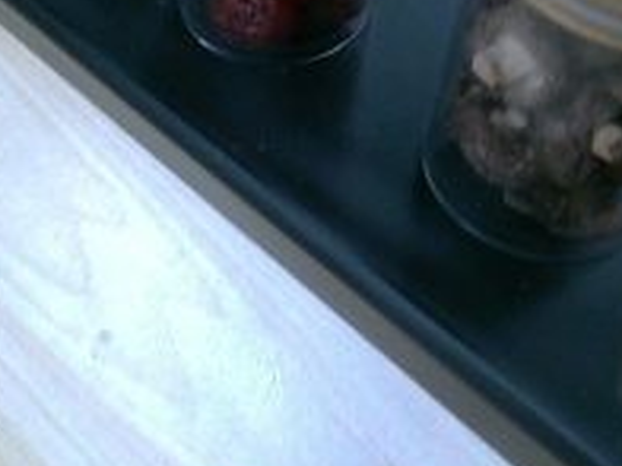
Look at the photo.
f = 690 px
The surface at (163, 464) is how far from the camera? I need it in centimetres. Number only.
16.0

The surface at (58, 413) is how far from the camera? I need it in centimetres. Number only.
16.5

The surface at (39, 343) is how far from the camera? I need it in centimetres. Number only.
17.4

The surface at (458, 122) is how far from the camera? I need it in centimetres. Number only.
16.8

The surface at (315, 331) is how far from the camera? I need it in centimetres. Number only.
18.0

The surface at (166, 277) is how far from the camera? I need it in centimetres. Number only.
18.6

